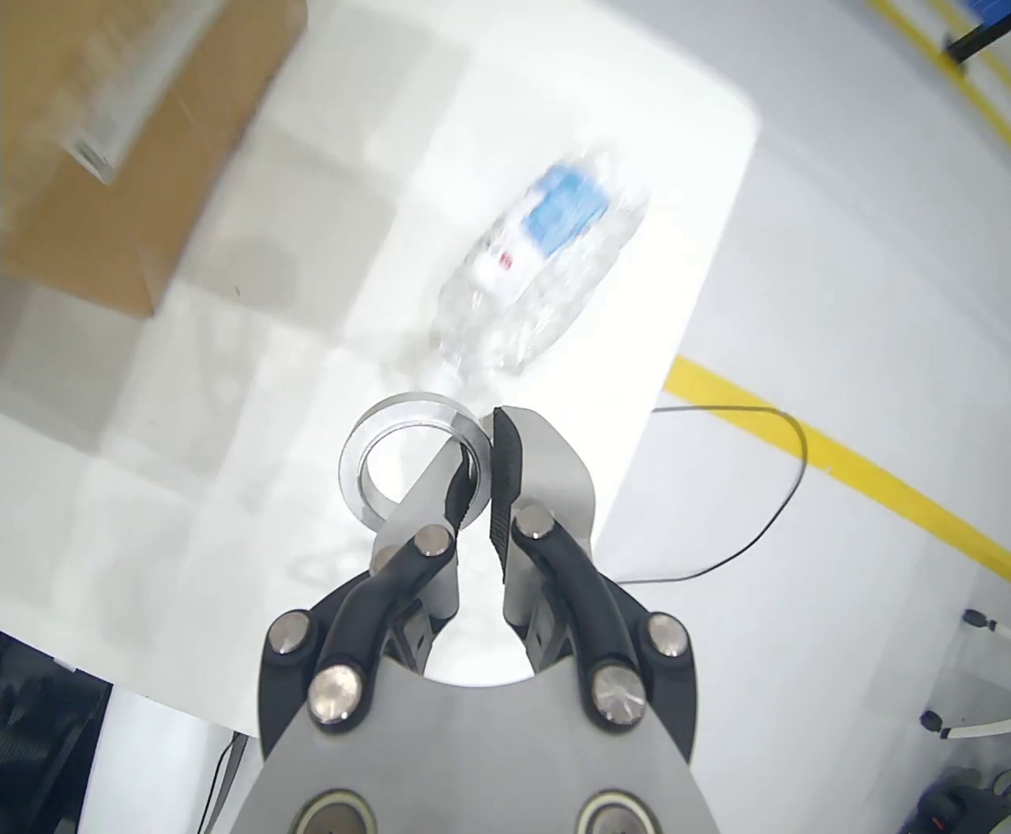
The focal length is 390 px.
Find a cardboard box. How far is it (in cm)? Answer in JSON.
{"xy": [103, 233], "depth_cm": 17.0}
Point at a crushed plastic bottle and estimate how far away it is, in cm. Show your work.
Position in the image: (528, 279)
Edges: (442, 378), (621, 169)
Size in pixels = √((621 − 442)² + (378 − 169)²) = 275 px
Physical size ≈ 16.3 cm
Depth = focal length × physical size / size in pixels = 390 × 16.3 / 275 = 23.1 cm
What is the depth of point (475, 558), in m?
0.270
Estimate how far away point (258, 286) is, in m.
0.249
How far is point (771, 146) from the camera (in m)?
1.042
